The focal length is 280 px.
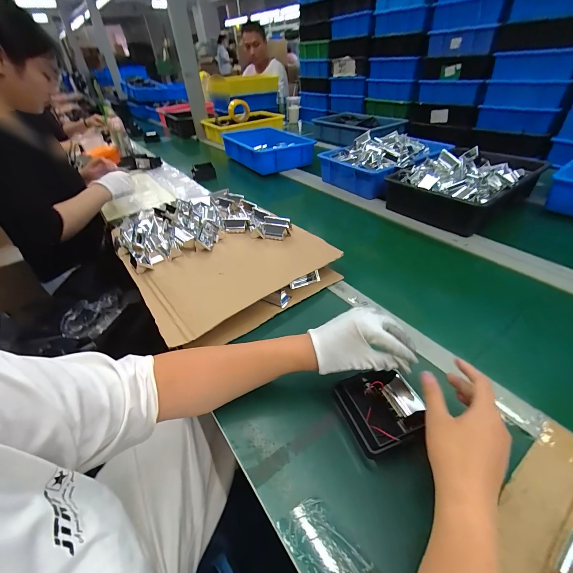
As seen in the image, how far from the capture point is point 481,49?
1.14m

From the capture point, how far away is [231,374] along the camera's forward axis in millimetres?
369

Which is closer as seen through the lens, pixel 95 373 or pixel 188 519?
pixel 95 373

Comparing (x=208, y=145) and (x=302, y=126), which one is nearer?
(x=208, y=145)

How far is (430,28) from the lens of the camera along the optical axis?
4.061 ft

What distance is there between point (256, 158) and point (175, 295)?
0.78m

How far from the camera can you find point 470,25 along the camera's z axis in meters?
1.13

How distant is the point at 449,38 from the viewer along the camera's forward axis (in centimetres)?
116.5

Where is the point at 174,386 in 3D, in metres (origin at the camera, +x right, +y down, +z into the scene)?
(-0.145, 0.128, 0.365)

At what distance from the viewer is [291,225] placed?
0.69 meters

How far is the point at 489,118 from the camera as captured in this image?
1161mm

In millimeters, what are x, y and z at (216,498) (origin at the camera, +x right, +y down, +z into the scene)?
(-126, 381, 509)

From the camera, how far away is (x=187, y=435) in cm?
48.8

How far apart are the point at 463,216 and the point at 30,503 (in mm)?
834

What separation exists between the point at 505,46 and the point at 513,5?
11.2 centimetres

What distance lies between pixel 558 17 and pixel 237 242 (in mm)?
1273

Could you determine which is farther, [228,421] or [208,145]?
[208,145]

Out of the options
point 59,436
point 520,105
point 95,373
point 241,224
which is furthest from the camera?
point 520,105

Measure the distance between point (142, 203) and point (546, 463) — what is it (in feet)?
3.82

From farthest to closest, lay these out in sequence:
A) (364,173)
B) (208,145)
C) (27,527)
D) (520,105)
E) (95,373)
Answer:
(208,145)
(520,105)
(364,173)
(95,373)
(27,527)

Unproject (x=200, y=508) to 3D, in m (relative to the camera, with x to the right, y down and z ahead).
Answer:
(-0.145, 0.374, 0.478)

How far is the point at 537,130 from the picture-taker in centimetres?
107.5

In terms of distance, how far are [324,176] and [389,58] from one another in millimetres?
837
